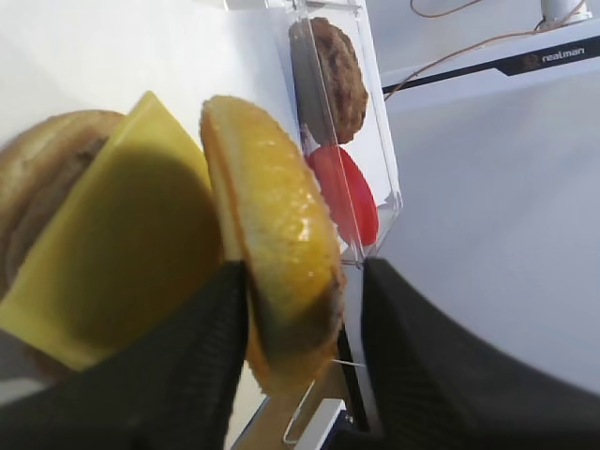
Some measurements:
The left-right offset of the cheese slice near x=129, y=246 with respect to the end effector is 55 millimeters to the left.
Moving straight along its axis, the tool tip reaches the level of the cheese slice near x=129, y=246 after 29 millimeters.
